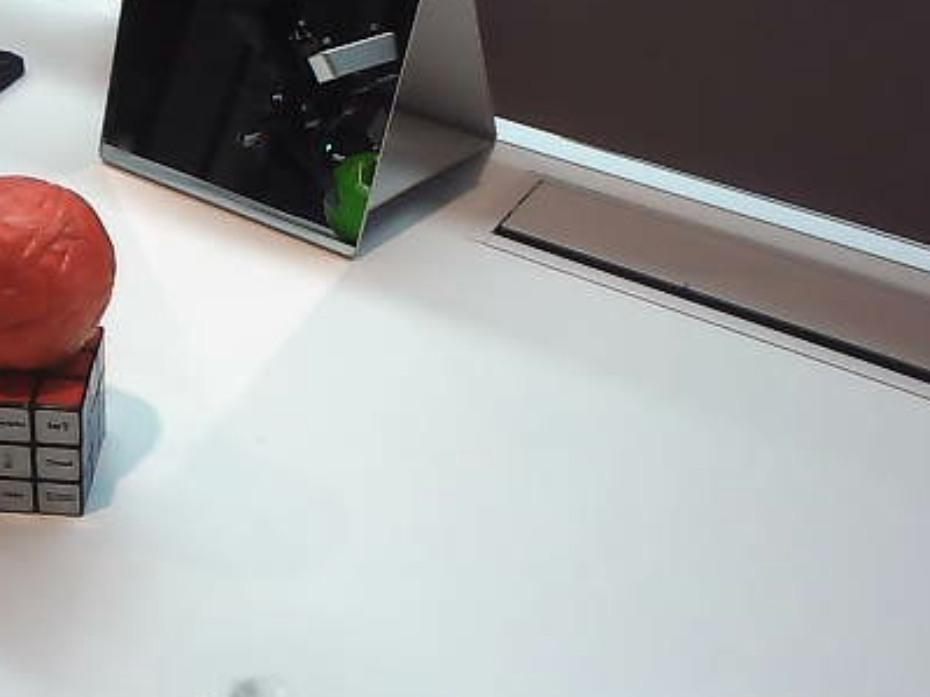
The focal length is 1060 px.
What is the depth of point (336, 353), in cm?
55.4
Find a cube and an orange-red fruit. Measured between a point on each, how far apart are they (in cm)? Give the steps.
Cube: pixel (19, 434), depth ~ 41.2 cm
Orange-red fruit: pixel (15, 259), depth ~ 38.4 cm
Offset in the image plane ~ 6.7 cm
Depth offset = 41.2 - 38.4 = 2.8 cm
Total distance = sqrt(offset in the image plane**2 + depth offset**2) = sqrt(6.7**2 + 2.8**2) = 7.3 cm
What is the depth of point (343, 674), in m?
0.389
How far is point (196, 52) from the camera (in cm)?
65.2
